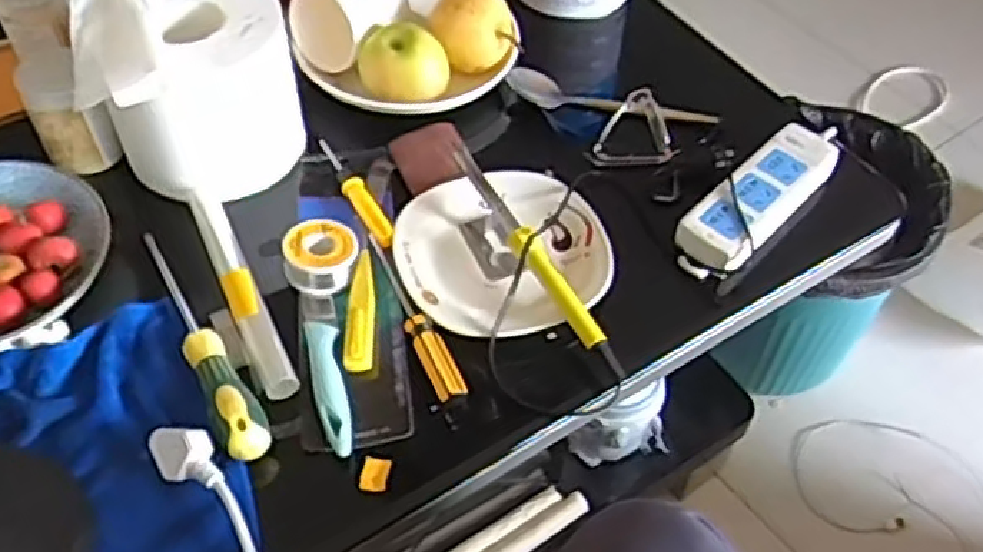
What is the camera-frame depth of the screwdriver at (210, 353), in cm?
65.7
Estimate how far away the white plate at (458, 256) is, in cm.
72.9
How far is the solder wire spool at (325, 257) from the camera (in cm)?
70.8
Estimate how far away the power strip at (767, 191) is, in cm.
78.3
